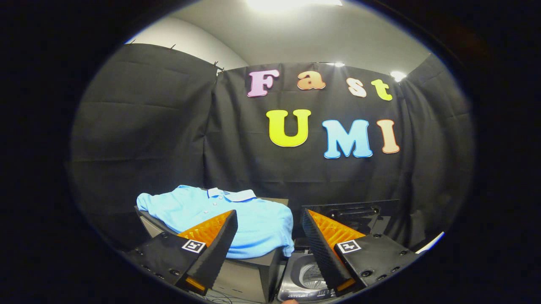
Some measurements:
The real-world distance between pixel (329, 121) and pixel (335, 207) is approximately 29.5 in.
Looking through the camera, pixel (274, 88) is about 39.3 in away.
The distance from the camera to pixel (370, 223) is 12.7 in.
Measured from the camera, pixel (288, 257) is 8.8 in away.
distance from pixel (370, 223) to pixel (274, 88) is roughly 45.9 in
